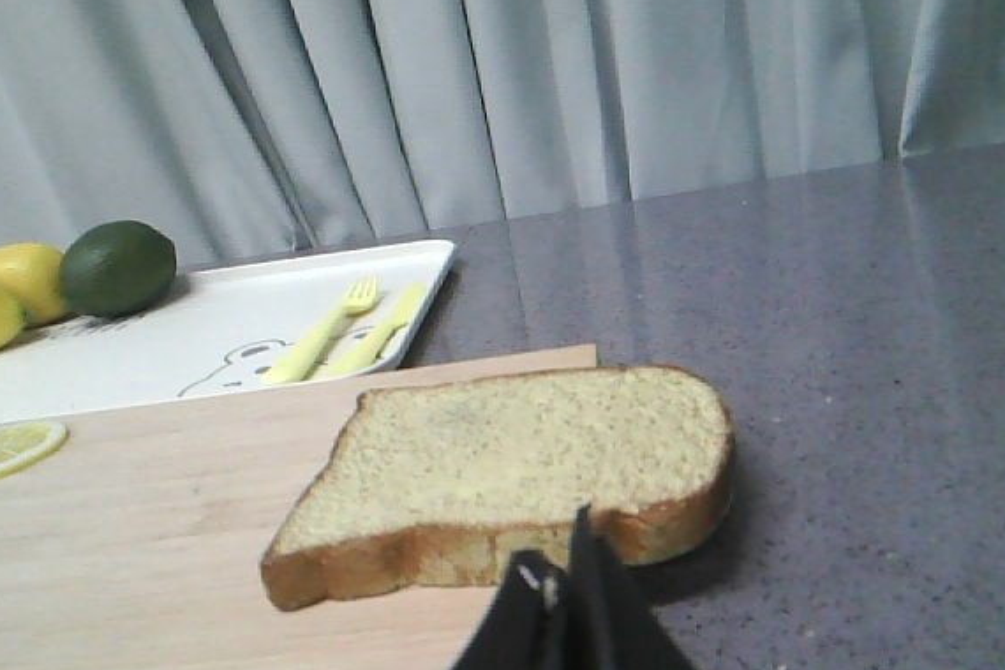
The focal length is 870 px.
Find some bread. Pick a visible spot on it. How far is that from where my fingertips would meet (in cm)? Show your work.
Where the fingertips would meet: pixel (570, 612), depth ≈ 11.7 cm
Bread: pixel (445, 478), depth ≈ 28.2 cm
Ahead = object depth - fingertip depth = 28.2 - 11.7 = 16.5 cm
Right of the fingertips ≈ -3.6 cm
Down from the fingertips ≈ 0.2 cm
Distance = √(ahead² + right² + down²) = √(16.5² + (-3.6)² + 0.2²) = 16.9 cm
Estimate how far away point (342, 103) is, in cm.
73.3
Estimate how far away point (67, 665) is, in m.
0.252
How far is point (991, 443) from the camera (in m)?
0.311
